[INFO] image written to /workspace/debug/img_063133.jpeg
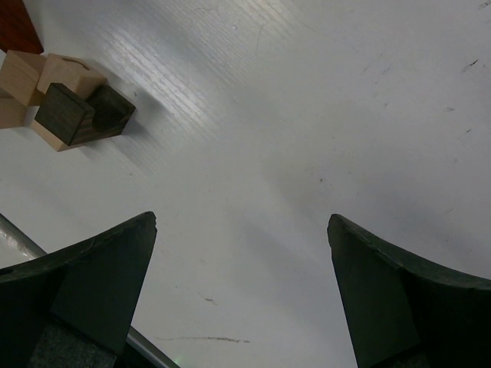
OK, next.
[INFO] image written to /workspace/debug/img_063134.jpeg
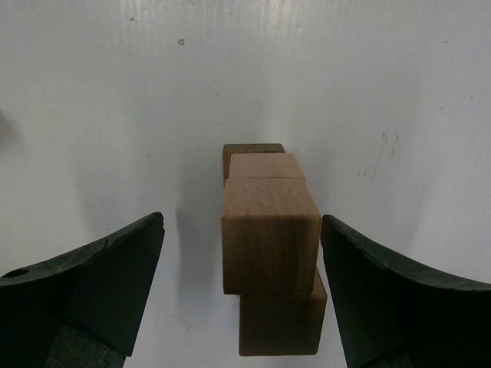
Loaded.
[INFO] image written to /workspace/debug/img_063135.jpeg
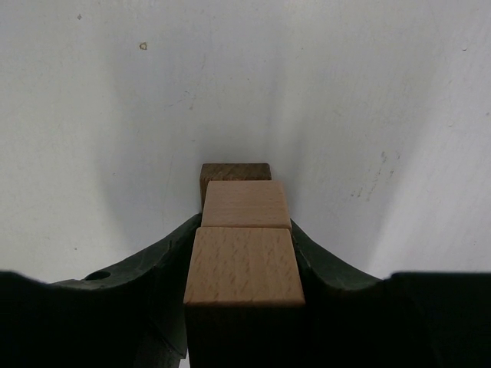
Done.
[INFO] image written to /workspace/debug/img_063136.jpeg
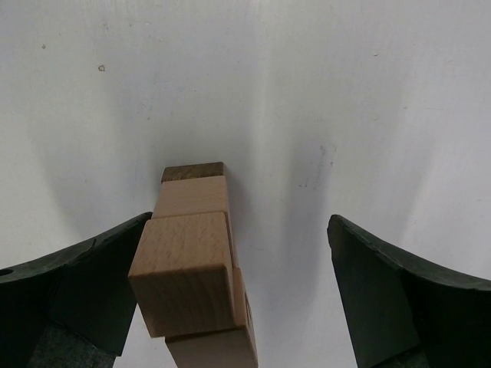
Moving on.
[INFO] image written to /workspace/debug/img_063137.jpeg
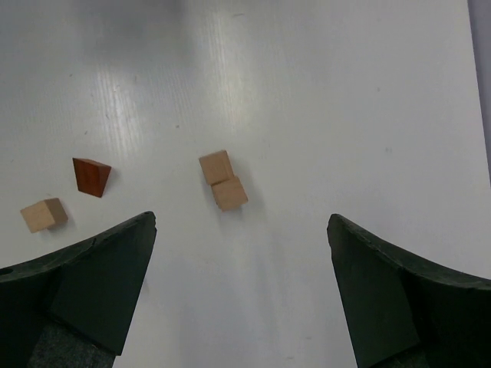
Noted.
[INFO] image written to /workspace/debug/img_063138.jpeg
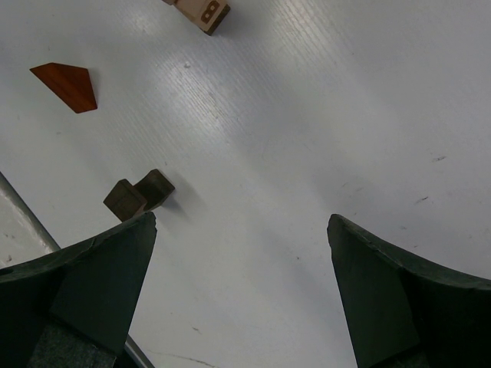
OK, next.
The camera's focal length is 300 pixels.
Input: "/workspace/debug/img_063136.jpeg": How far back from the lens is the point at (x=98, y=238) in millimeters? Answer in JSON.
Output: {"estimate_mm": 108}
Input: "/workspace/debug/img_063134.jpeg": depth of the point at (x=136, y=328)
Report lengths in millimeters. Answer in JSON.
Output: {"estimate_mm": 116}
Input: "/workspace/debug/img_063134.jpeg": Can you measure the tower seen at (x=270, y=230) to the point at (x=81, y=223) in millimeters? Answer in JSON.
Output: {"estimate_mm": 132}
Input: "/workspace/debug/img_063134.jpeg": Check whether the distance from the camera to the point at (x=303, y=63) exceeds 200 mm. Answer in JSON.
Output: {"estimate": false}
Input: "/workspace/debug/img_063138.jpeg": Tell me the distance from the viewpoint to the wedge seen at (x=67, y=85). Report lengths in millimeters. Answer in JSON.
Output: {"estimate_mm": 294}
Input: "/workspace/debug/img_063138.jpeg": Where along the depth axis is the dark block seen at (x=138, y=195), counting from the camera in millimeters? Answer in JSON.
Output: {"estimate_mm": 263}
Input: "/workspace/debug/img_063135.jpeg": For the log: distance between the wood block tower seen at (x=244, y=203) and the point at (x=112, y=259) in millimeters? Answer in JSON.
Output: {"estimate_mm": 96}
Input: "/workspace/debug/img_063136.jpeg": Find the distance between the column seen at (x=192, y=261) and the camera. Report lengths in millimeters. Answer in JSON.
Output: {"estimate_mm": 92}
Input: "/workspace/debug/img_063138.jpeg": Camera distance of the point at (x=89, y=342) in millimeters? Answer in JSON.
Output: {"estimate_mm": 92}
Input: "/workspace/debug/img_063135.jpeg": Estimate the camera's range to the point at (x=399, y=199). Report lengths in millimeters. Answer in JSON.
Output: {"estimate_mm": 149}
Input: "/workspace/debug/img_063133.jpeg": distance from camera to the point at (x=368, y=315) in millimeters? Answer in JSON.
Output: {"estimate_mm": 97}
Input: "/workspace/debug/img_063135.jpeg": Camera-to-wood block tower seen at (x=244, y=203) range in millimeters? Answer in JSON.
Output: {"estimate_mm": 108}
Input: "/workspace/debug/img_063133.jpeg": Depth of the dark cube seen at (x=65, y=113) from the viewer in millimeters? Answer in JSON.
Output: {"estimate_mm": 192}
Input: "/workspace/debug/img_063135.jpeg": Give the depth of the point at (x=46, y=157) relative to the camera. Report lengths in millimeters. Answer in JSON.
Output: {"estimate_mm": 130}
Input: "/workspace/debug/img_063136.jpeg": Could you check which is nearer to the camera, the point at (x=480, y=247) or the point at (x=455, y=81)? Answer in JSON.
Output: {"estimate": "point at (x=455, y=81)"}
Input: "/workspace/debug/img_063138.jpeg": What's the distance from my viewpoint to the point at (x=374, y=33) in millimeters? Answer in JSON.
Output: {"estimate_mm": 237}
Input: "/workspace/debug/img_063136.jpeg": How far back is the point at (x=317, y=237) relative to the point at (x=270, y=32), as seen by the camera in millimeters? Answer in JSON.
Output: {"estimate_mm": 58}
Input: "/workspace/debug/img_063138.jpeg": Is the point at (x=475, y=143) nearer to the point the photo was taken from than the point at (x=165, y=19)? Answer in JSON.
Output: {"estimate": true}
